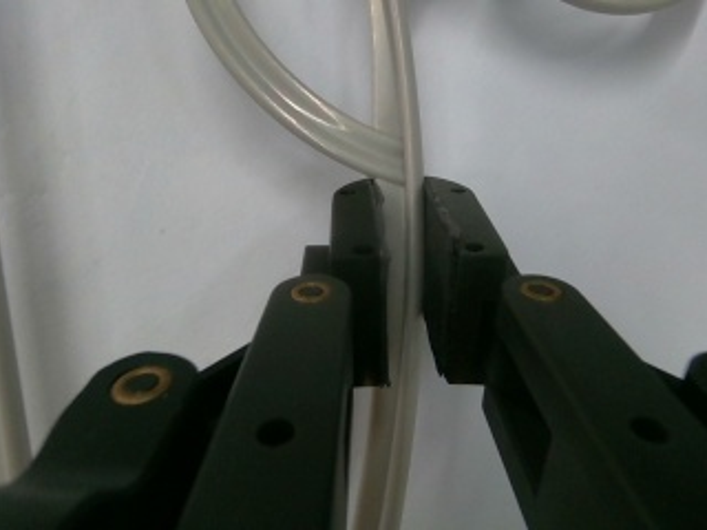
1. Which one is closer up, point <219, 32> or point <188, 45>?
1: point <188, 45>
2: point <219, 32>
2
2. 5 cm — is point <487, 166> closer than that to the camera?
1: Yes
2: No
2
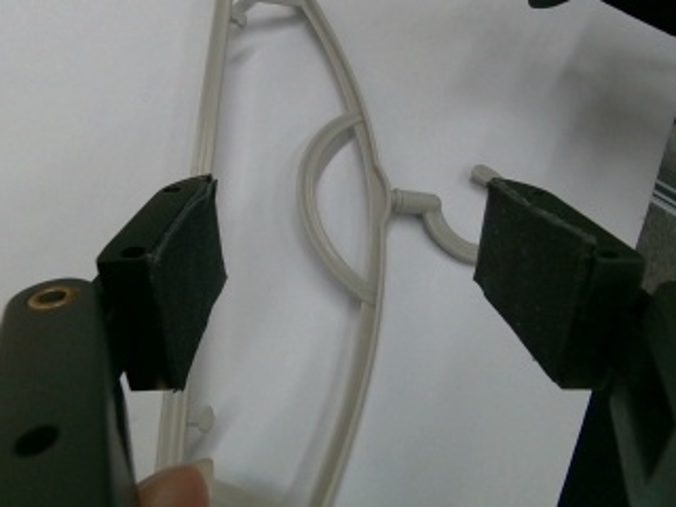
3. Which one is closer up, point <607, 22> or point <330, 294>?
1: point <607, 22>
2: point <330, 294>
2
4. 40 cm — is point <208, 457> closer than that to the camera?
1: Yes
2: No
1
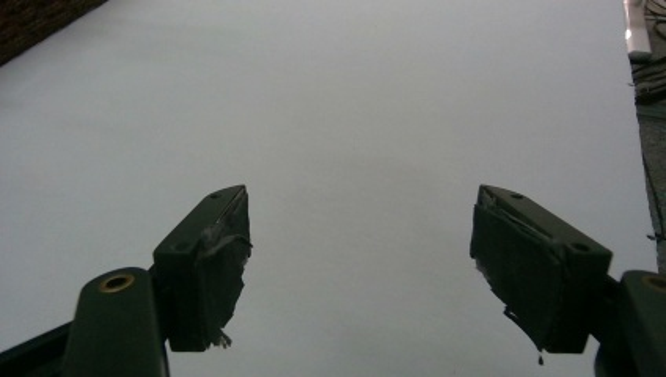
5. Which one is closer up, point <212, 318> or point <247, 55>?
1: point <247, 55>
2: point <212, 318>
2
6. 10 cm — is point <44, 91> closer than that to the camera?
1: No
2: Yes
1
